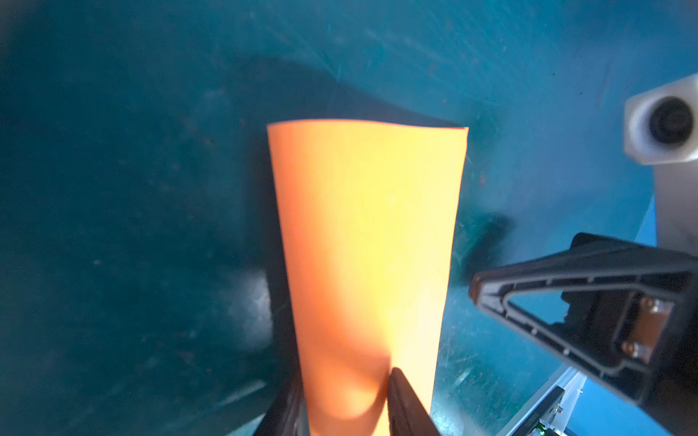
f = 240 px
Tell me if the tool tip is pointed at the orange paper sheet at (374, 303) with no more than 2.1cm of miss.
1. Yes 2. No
2.

